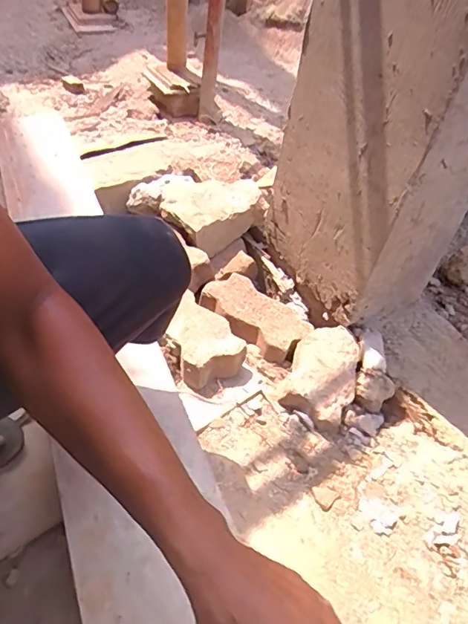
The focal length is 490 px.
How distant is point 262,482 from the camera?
689mm

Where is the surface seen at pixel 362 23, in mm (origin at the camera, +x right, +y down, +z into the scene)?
(166, -372, 636)

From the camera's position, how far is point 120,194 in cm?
107.1

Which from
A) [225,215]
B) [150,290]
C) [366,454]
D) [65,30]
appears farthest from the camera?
[65,30]

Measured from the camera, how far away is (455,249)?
1.04 metres

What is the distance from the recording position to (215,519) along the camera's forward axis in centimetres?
35.0

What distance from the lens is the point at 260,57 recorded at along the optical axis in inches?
63.30

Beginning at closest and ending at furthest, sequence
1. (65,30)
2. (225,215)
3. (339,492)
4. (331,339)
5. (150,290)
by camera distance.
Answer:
(150,290) → (339,492) → (331,339) → (225,215) → (65,30)

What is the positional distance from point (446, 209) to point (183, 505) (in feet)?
1.96

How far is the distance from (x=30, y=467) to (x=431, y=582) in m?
0.54

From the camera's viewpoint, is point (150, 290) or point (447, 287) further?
point (447, 287)

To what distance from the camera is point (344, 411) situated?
0.81m

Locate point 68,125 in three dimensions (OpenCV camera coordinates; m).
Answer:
(-0.415, -0.467, 1.238)

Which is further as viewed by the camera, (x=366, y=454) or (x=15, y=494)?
(x=366, y=454)

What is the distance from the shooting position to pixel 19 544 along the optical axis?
1.984 feet

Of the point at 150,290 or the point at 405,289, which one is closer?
the point at 150,290

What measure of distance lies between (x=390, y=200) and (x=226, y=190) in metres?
0.41

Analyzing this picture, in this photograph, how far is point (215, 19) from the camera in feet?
3.83

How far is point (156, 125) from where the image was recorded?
1.28 m

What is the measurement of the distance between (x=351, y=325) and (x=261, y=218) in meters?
0.31

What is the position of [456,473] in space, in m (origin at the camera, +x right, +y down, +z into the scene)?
(0.335, 0.243, 0.743)

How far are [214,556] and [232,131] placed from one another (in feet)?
3.83

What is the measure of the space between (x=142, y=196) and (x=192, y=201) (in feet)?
0.41
